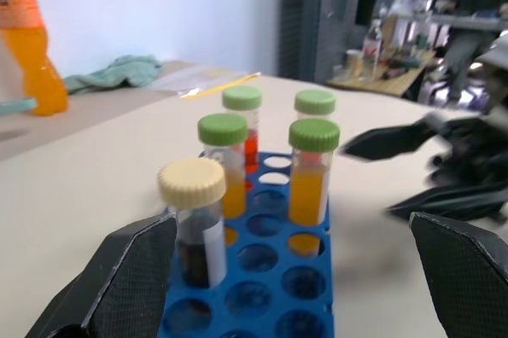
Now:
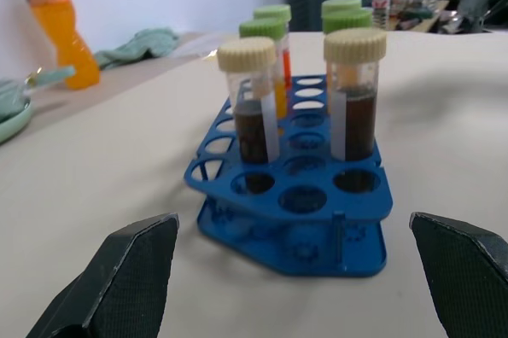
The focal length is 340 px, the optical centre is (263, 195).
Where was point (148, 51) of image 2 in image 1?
[125, 80]
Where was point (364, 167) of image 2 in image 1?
[311, 311]
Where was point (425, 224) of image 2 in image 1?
on the gripper
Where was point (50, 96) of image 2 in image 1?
[10, 120]
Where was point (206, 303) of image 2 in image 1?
out of view
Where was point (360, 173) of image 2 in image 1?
[307, 316]
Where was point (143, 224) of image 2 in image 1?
on the gripper
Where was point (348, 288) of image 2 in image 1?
out of view
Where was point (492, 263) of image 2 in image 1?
on the gripper
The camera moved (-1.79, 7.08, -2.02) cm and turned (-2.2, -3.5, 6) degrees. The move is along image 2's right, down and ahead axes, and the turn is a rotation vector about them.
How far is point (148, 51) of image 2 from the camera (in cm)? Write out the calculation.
Same point in image 1: (125, 80)
Lens distortion: small
With the camera's turn undone = (125, 80) rotated by (2.2, 3.5, -6) degrees = (135, 82)
Shift in y = 82 − 51 = 31 px
Pixels from centre = 82 − 195 = -113 px
Depth = (focal length × move down − pixels from centre × move ahead) / shift = (340 × 7.08 − (-113) × (-2.02)) / 31 = (2407.2 − 228.26) / 31 = 2178.94 / 31 = 70.3 cm
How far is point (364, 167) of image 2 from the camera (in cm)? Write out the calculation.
Same point in image 1: (311, 311)
Lens distortion: small
With the camera's turn undone = (311, 311) rotated by (2.2, 3.5, -6) degrees = (343, 291)
Shift in y = 291 − 167 = 124 px
Pixels from centre = 291 − 195 = 96 px
Depth = (focal length × move down − pixels from centre × move ahead) / shift = (340 × 7.08 − 96 × (-2.02)) / 124 = (2407.2 − (-193.92)) / 124 = 2601.12 / 124 = 21.0 cm
